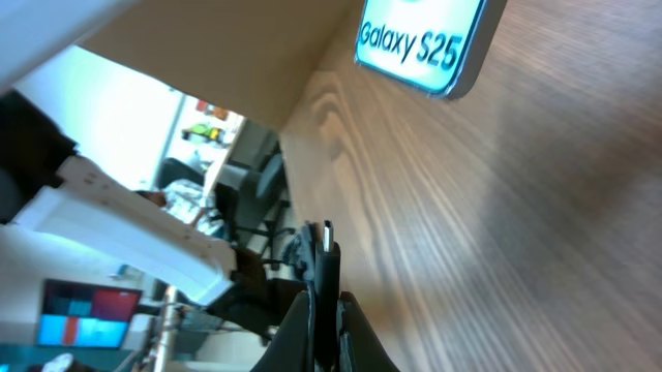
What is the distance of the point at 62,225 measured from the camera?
0.961 feet

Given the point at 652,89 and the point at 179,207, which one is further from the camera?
the point at 179,207

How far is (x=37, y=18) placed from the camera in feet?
0.679

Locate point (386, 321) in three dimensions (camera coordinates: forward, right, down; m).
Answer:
(0.369, 0.065, 0.151)

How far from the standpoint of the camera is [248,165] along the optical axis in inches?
98.78

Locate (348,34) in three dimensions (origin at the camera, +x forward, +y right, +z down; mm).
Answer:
(684, 42, -309)

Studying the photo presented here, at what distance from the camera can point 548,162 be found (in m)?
0.264

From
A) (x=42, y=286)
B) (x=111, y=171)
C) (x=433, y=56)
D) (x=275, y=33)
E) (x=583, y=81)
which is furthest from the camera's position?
(x=111, y=171)

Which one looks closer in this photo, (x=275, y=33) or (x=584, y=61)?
(x=584, y=61)

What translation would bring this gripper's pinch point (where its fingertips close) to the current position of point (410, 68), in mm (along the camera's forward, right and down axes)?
(9, 26, -71)

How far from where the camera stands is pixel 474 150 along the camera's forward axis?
0.331m

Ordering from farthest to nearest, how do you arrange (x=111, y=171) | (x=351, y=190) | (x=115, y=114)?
(x=111, y=171)
(x=115, y=114)
(x=351, y=190)

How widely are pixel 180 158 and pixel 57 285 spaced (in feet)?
4.270

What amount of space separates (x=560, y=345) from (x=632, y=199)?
0.350 feet

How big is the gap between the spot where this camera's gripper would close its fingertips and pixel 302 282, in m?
0.394

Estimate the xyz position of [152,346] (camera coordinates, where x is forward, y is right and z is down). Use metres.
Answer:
(1.535, -0.809, 0.745)

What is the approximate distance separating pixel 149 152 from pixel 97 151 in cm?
34.6

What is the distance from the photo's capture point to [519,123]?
0.296 meters

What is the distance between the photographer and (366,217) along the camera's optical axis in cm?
45.6

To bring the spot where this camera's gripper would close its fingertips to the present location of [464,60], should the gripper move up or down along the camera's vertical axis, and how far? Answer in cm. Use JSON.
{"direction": "up", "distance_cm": 6.7}

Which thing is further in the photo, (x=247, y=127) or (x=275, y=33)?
(x=247, y=127)

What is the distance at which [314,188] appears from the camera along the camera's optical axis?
2.034 feet

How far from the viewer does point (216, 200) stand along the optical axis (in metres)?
2.483

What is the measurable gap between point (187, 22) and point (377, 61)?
732 millimetres

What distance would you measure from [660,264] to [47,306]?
68.11 inches

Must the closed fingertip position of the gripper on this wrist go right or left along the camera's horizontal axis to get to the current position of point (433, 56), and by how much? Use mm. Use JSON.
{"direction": "right", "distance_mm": 30}
